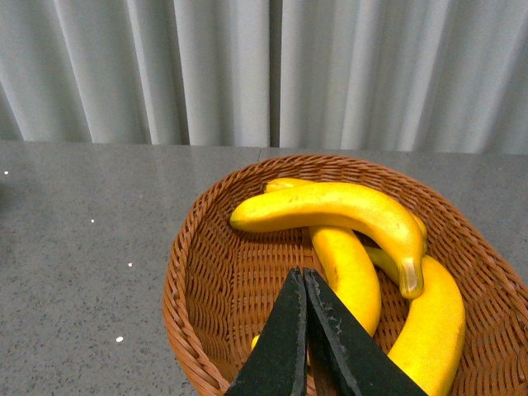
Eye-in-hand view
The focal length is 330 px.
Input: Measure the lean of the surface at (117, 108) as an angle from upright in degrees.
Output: ~1 degree
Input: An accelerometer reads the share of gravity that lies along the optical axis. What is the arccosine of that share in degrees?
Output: ~60 degrees
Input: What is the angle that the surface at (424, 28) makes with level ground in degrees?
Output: ~84 degrees
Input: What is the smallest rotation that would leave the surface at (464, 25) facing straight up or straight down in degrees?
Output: ~86 degrees
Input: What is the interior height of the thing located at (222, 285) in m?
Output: ~0.059m
